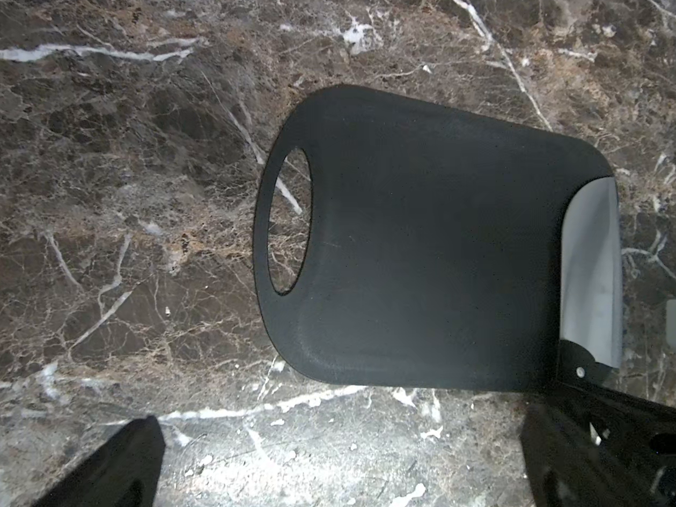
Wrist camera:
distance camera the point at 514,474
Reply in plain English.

Maybe 29.5 cm.

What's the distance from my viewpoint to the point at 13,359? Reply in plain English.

21.7 cm or so.

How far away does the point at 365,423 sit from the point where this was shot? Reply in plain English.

The depth is 26.7 cm.

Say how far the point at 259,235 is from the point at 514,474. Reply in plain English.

About 26.4 cm, straight-line.

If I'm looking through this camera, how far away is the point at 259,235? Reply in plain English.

25.3 cm, roughly.

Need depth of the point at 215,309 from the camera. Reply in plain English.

Around 24.5 cm.

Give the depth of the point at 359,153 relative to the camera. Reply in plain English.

It's about 27.3 cm away.

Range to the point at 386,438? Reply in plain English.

Depth: 27.1 cm.

